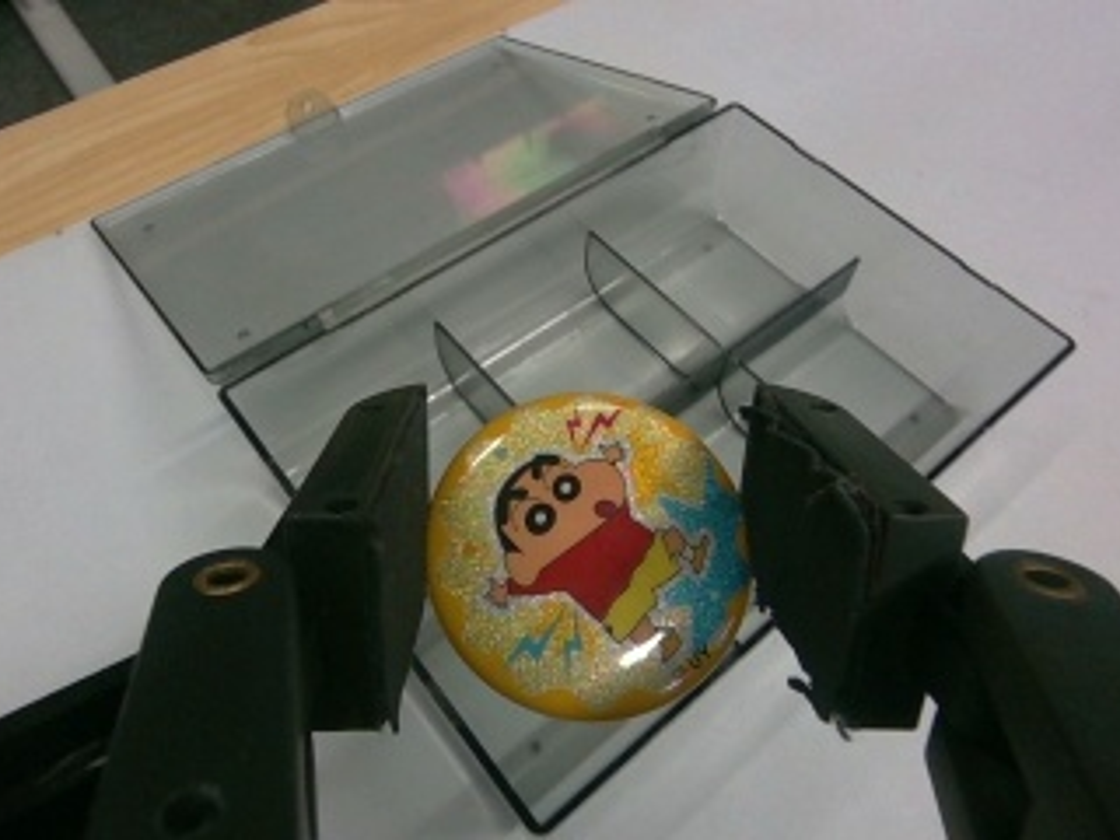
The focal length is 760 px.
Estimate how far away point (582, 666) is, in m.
0.09
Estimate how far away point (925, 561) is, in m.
0.07
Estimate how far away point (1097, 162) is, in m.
0.30
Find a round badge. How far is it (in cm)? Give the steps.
Location: (586, 568)
Endpoints: (588, 397), (588, 719)
Size in the image = 719 - 397 = 322 px
Actual size ≈ 3.8 cm
Distance = focal length × actual size / size in the image = 760 × 3.8 / 322 = 9.0 cm
